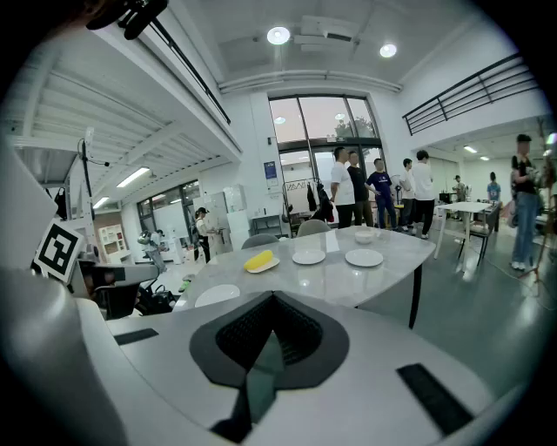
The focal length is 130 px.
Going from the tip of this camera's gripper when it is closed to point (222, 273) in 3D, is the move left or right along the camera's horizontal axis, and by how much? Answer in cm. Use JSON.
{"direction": "left", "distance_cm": 24.1}

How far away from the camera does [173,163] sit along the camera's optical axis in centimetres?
271.5

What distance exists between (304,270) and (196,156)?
3.702 metres

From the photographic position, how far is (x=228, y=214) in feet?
10.057

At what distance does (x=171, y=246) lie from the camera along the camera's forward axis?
3438 millimetres

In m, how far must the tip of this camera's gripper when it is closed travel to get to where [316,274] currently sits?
0.400

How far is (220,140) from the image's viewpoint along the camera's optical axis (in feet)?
6.801

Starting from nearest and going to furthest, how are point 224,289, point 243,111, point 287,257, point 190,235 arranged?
point 224,289, point 287,257, point 243,111, point 190,235

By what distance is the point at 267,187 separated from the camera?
11.218 feet

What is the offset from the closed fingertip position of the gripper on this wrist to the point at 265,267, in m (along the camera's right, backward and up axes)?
(-0.035, -0.460, -0.135)

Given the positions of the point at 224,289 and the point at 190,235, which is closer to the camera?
the point at 224,289

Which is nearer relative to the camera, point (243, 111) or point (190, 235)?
point (243, 111)

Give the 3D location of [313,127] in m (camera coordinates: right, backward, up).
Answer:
(1.189, -3.416, 3.031)

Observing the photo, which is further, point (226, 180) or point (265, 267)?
point (226, 180)

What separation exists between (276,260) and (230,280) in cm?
22.8

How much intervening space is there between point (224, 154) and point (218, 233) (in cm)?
187.9

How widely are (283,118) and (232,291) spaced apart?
181.27 inches

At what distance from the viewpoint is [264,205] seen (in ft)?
11.388

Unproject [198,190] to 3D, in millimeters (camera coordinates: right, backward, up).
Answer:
(-2376, -3678, 1100)

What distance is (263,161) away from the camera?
131.14 inches

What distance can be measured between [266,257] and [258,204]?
2.975 metres

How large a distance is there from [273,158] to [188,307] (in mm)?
3651

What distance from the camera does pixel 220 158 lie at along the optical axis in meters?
3.243

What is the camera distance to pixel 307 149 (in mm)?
3508

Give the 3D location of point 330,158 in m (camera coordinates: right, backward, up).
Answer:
(1.681, -3.583, 2.038)

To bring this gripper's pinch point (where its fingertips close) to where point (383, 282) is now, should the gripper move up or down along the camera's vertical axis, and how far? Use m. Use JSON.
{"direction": "down", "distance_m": 0.121}

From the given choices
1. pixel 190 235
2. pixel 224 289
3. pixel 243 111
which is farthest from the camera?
pixel 190 235
